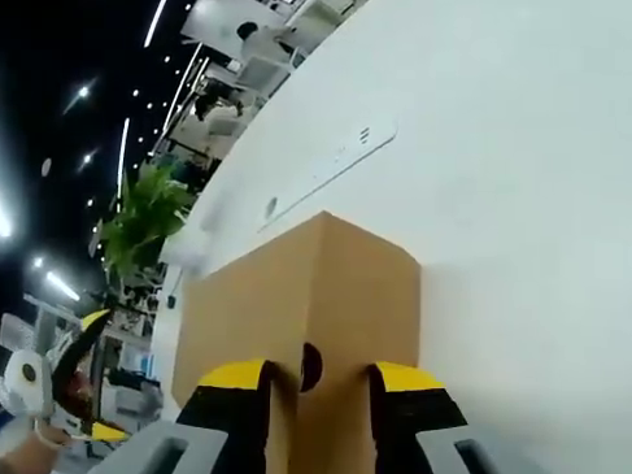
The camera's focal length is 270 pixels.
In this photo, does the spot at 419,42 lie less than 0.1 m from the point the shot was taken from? No.
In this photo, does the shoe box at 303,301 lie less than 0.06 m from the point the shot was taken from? No.
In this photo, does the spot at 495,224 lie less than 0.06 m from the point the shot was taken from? No.
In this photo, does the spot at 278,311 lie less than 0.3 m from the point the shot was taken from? Yes.
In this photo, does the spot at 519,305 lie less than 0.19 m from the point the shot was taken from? Yes.
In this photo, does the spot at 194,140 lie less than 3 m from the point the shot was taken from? No.
